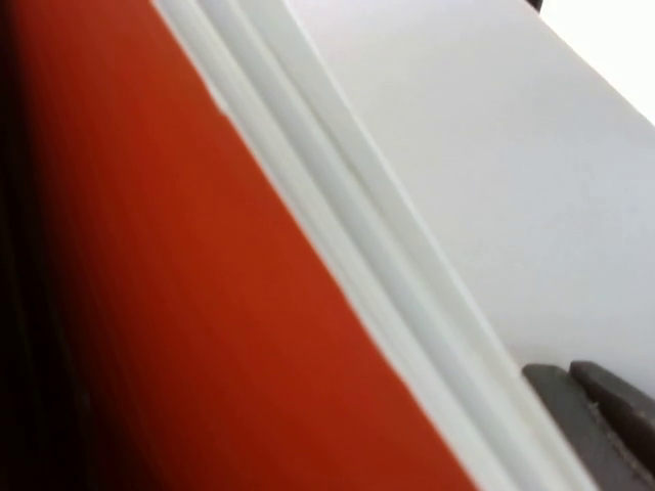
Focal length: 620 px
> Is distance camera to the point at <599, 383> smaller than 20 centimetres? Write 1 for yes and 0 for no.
1
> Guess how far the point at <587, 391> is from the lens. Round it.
10 centimetres
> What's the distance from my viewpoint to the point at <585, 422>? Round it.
9 centimetres
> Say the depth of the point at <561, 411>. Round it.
9 centimetres
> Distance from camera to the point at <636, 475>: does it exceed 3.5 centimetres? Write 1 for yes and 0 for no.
1
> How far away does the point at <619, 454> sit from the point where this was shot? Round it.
8 centimetres
